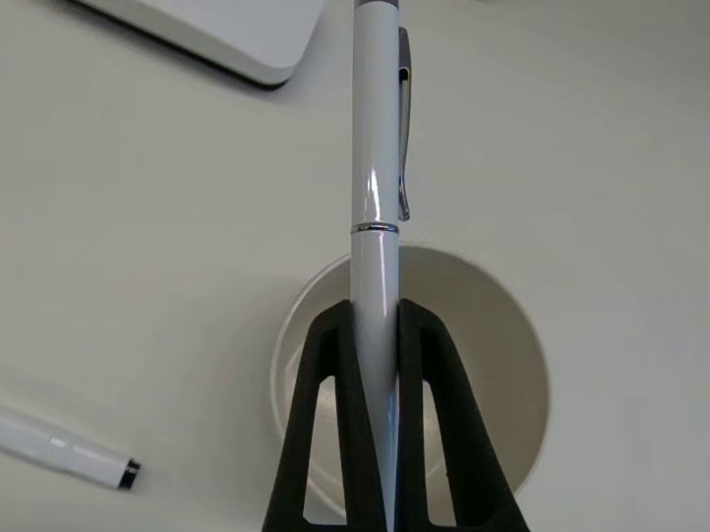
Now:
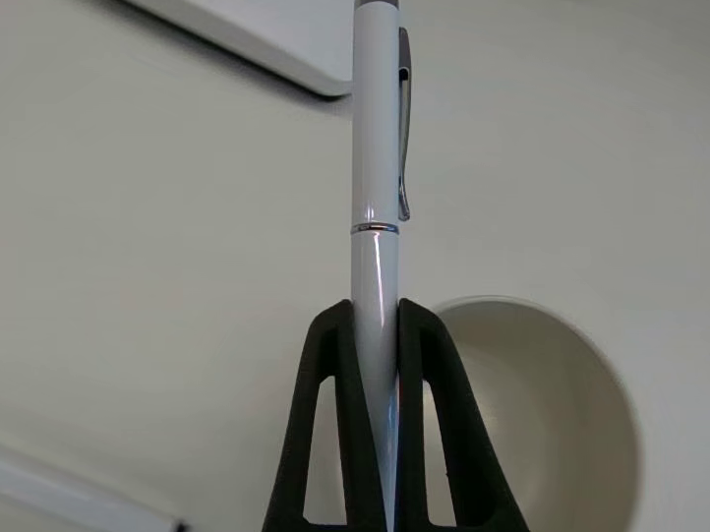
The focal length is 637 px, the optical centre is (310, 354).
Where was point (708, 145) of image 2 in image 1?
[623, 132]
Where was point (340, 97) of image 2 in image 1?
[280, 86]
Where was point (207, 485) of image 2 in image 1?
[161, 430]
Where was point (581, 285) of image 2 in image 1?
[509, 254]
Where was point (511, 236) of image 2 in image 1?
[443, 210]
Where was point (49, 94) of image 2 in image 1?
[17, 85]
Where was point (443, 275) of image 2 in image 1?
hidden
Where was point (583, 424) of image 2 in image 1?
[503, 362]
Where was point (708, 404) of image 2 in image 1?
[632, 361]
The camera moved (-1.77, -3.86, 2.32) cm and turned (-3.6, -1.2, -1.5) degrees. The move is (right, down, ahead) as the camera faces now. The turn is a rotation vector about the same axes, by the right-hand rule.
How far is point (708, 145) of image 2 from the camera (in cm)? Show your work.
Match in image 1: (623, 132)
Lens distortion: small
With the camera's turn undone = (623, 132) rotated by (3.6, 1.2, 1.5) degrees = (654, 92)
Parallax in x = 654 − 708 = -54 px
Pixels from centre = 654 − 310 = 344 px
Depth = (focal length × move right − pixels from centre × move ahead) ÷ parallax = (637 × (-1.77) − 344 × 2.32) ÷ (-54) = (-1127.49 − 798.08) ÷ (-54) = -1925.57 ÷ (-54) = 35.7 cm
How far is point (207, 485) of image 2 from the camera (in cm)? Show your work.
Match in image 1: (161, 430)
Lens distortion: small
With the camera's turn undone = (161, 430) rotated by (3.6, 1.2, 1.5) degrees = (174, 386)
Parallax in y = 386 − 485 = -99 px
Pixels from centre = 386 − 354 = 32 px
Depth = (focal length × move down − pixels from centre × move ahead) ÷ parallax = (637 × (-3.86) − 32 × 2.32) ÷ (-99) = (-2458.82 − 74.24) ÷ (-99) = -2533.06 ÷ (-99) = 25.6 cm
